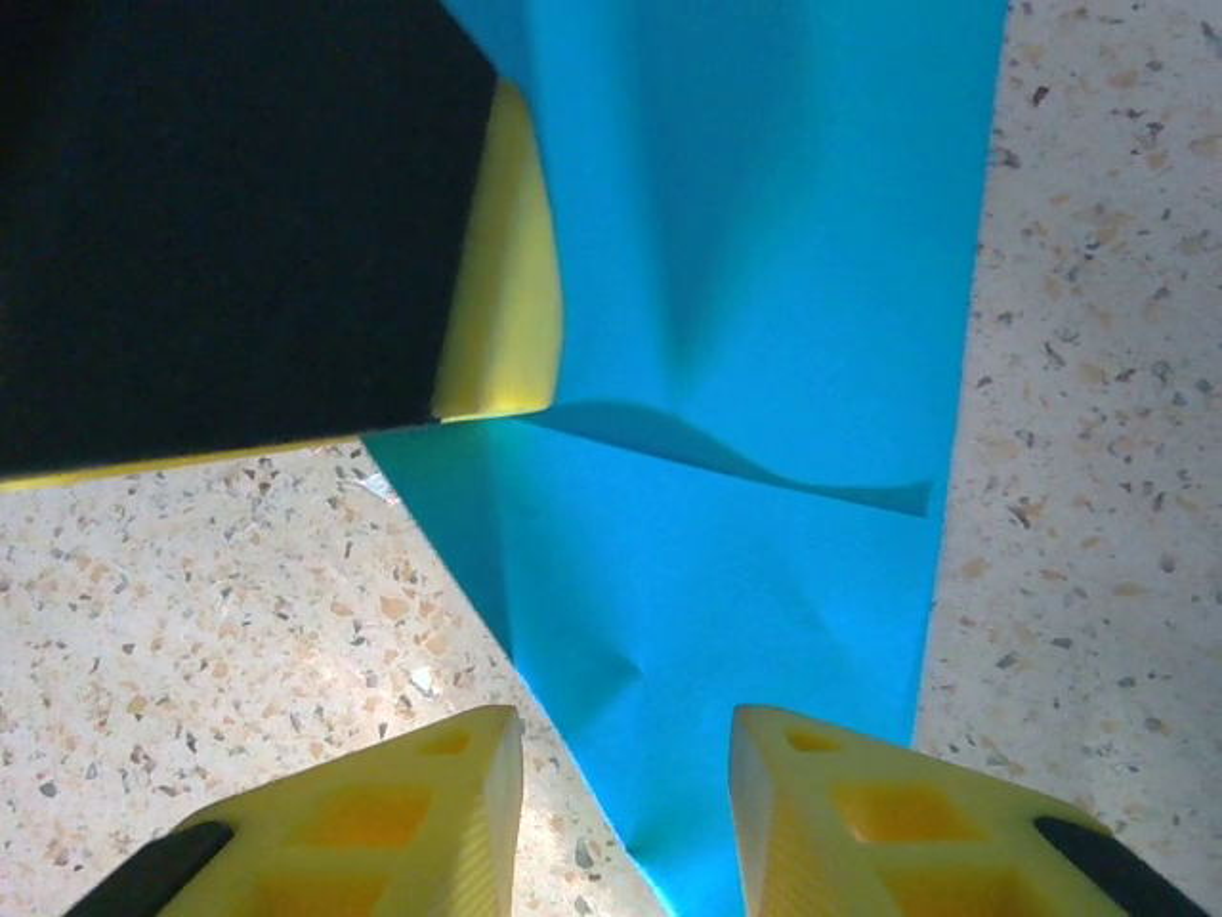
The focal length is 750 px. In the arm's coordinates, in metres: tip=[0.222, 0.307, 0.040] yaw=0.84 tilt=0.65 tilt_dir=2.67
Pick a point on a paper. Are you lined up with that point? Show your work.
Paper: at (762, 574)
Where the gripper would land if lowered vertically: (658, 707)
Error right in the picture ≈ 0.017 m
Error up in the picture ≈ 0.021 m
Picture right, in the arm's axes = (cos(yaw), sin(yaw)) = (cos(0.84), sin(0.84)) = (0.667, 0.745)
Picture up, in the arm's axes = (-sin(yaw), cos(yaw)) = (-0.745, 0.667)
Move = error right × picture right + error up × picture up = 0.017 × (0.667, 0.745) + 0.021 × (-0.745, 0.667) = (-0.004, 0.027) m
Target = tip + move = (0.222, 0.307) + (-0.004, 0.027) = (0.218, 0.334) m
Length of the move = √((-0.004)² + 0.027²) = 0.027 m
Lined up (within 0.02 m)? 0.027 ≥ 0.02, so no
